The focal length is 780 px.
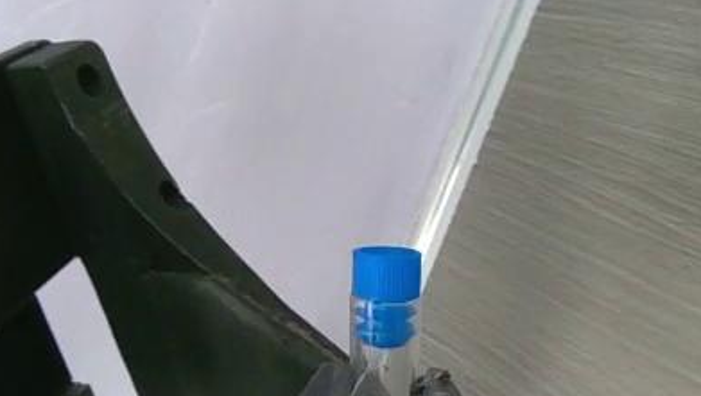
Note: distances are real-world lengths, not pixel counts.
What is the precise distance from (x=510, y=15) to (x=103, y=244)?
433 millimetres

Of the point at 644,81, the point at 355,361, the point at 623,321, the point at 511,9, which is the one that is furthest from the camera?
the point at 511,9

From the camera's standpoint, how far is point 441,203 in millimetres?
574

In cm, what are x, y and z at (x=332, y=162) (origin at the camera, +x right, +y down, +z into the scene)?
(-1.2, -2.5, 58.0)

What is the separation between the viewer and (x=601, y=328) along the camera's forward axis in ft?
1.35

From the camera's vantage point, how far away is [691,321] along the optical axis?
14.62 inches

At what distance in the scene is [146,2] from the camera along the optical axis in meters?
0.49

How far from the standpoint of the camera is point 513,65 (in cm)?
52.1

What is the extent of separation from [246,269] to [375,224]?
0.42 m

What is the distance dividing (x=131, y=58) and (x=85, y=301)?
164mm

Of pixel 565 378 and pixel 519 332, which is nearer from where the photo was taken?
pixel 565 378

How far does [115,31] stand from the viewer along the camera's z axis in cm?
48.4

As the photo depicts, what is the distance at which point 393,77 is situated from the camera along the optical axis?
0.58m

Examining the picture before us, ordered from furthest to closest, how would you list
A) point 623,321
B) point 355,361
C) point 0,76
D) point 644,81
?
point 644,81 > point 623,321 > point 0,76 > point 355,361

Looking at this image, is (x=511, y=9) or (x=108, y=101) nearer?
(x=108, y=101)

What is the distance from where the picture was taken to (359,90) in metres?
0.57

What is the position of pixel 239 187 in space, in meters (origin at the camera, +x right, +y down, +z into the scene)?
(-0.076, -0.006, 0.552)

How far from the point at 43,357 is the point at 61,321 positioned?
0.35 m

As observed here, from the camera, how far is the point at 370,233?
2.012 ft

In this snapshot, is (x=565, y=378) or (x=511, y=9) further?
(x=511, y=9)

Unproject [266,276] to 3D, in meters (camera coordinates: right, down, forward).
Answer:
(-0.062, 0.060, 0.583)

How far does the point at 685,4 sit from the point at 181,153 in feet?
1.04

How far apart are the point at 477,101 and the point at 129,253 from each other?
416mm
